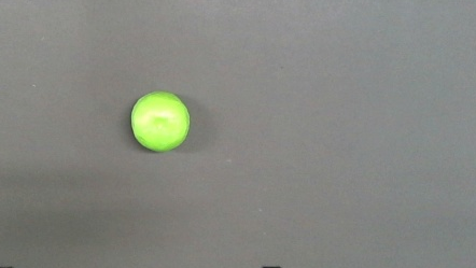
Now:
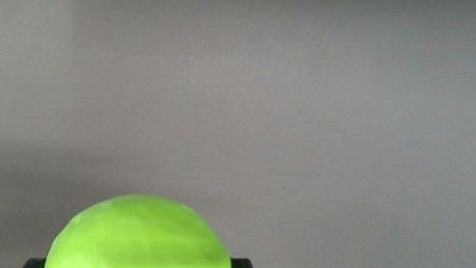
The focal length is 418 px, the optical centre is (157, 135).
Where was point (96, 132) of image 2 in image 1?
[110, 55]
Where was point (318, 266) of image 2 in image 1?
[286, 138]
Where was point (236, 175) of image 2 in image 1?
[217, 75]
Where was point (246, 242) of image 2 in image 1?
[230, 125]
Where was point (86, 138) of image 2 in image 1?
[104, 60]
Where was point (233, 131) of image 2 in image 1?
[210, 42]
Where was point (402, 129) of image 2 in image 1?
[337, 25]
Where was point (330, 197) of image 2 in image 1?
[289, 84]
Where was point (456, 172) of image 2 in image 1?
[383, 54]
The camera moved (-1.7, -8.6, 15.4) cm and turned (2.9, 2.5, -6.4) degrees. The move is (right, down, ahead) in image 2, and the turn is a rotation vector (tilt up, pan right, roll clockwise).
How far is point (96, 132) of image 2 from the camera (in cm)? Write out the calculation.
Match in image 1: (110, 55)
Lens distortion: small
With the camera's turn undone = (110, 55) rotated by (-2.9, -2.5, 6.4) degrees = (100, 71)
Shift in y = 71 − 132 = -61 px
Pixels from centre = 71 − 135 = -64 px
Depth = (focal length × move down − pixels from centre × move ahead) ÷ shift = (418 × (-8.6) − (-64) × 15.4) ÷ (-61) = (-3594.8 − (-985.6)) ÷ (-61) = -2609.2 ÷ (-61) = 42.8 cm
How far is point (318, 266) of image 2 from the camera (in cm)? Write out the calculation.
Match in image 1: (286, 138)
Lens distortion: small
With the camera's turn undone = (286, 138) rotated by (-2.9, -2.5, 6.4) degrees = (264, 172)
Shift in y = 172 − 266 = -94 px
Pixels from centre = 172 − 135 = 37 px
Depth = (focal length × move down − pixels from centre × move ahead) ÷ shift = (418 × (-8.6) − 37 × 15.4) ÷ (-94) = (-3594.8 − 569.8) ÷ (-94) = -4164.6 ÷ (-94) = 44.3 cm
